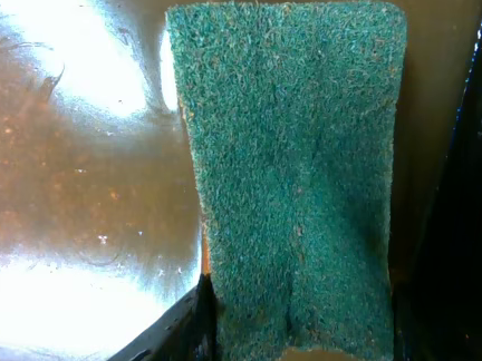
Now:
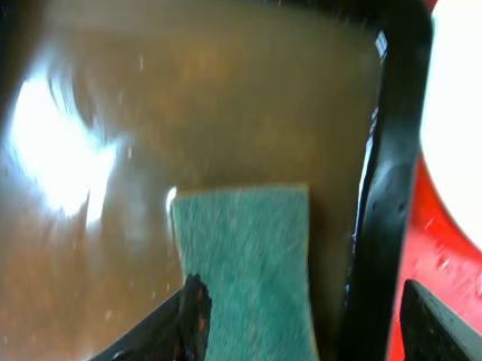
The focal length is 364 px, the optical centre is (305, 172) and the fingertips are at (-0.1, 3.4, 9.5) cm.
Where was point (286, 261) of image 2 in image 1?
[357, 134]
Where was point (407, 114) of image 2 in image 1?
out of view
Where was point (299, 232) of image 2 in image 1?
[386, 85]
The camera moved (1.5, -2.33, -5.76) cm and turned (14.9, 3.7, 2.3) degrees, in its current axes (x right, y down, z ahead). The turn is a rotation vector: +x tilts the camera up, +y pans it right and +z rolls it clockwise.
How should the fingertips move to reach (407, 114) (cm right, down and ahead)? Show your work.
Match in image 1: out of view, so can't triangulate
Estimated depth ≈ 15.8 cm
Right of the camera = (x - centre x) * depth / focal length = (407 - 305) * 15.8 / 364 = 4.4 cm
Down from the camera = (y - centre y) * depth / focal length = (114 - 172) * 15.8 / 364 = -2.5 cm
Offset = (right, down, depth) - fingertips = (4.4, -2.5, 15.8) - (-0.1, 3.4, 9.5) = (4.5, -5.9, 6.3) cm
Between the fingers? no
